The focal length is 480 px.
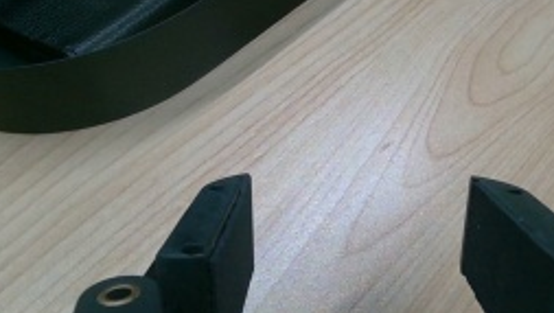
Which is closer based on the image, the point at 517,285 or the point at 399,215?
the point at 517,285

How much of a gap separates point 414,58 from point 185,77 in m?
0.090

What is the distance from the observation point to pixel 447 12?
20.4 cm

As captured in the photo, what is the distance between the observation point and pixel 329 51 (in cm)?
19.7

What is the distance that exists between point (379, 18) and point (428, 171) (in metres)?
0.085

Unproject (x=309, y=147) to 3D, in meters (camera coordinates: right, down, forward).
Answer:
(0.012, -0.003, 0.165)

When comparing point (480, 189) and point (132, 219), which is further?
point (132, 219)

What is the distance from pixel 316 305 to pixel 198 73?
0.346 feet

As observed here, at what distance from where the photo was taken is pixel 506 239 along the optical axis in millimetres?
79

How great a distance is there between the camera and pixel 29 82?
16.6 cm

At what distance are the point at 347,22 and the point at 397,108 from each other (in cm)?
5.5

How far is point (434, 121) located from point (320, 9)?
0.081 m

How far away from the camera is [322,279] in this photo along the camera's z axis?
0.438 ft

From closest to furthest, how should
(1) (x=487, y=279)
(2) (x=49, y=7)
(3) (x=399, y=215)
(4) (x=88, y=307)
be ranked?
(4) (x=88, y=307), (1) (x=487, y=279), (3) (x=399, y=215), (2) (x=49, y=7)

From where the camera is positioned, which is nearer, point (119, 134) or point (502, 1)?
point (119, 134)

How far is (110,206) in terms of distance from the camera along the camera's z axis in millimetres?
160

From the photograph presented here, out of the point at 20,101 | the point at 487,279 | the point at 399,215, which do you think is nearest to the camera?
the point at 487,279

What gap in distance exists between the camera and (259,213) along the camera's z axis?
0.151m

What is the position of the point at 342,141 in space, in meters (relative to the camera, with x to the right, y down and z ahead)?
(0.023, -0.005, 0.165)

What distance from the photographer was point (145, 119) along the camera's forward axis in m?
0.184

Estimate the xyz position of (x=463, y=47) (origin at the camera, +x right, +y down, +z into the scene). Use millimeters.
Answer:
(75, -44, 189)

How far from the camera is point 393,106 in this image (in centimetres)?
17.3

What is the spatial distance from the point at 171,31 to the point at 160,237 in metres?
0.073
